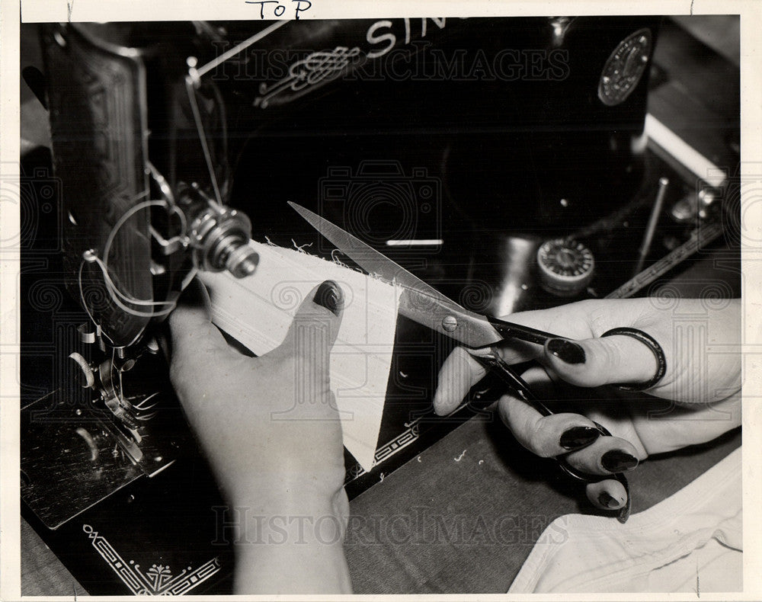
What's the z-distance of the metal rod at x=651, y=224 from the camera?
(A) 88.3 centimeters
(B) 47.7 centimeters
(B) 47.7 centimeters
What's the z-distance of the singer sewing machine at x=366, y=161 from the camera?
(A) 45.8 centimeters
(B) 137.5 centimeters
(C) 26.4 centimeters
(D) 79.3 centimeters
(A) 45.8 centimeters
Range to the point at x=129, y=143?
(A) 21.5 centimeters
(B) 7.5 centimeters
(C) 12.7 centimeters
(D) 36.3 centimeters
(D) 36.3 centimeters
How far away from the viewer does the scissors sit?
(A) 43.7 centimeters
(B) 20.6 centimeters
(A) 43.7 centimeters
